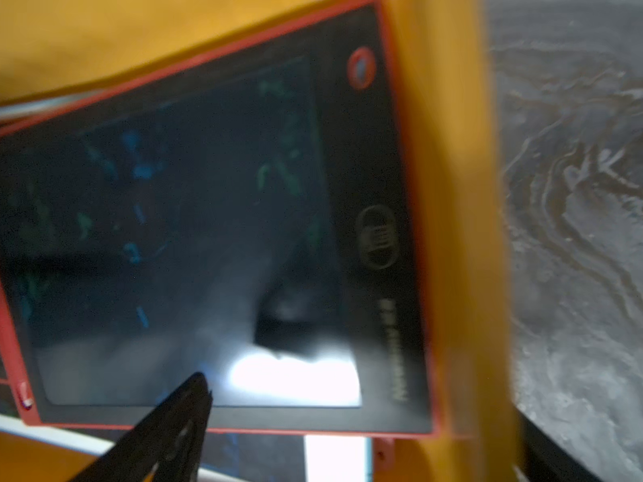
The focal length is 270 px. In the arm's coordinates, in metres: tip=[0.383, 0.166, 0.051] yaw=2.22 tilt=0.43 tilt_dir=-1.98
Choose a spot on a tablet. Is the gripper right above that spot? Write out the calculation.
Tablet: pixel (237, 456)
Where the gripper would land: (346, 371)
Offset right in the image ~ -0.056 m
Offset up in the image ~ -0.054 m
Image right, in the arm's axes = (cos(yaw), sin(yaw)) = (cos(2.22), sin(2.22)) = (-0.605, 0.797)
Image up, in the arm's axes = (-sin(yaw), cos(yaw)) = (-0.797, -0.605)
Move = offset right * image right + offset up * image up = -0.056 * (-0.605, 0.797) + (-0.054) * (-0.797, -0.605) = (0.077, -0.012) m
Target = tip + move = (0.383, 0.166) + (0.077, -0.012) = (0.460, 0.154) m
Length of the move = sqrt(0.077**2 + (-0.012)**2) = 0.078 m
Lined up (within 0.02 m)? 0.078 >= 0.02, so no
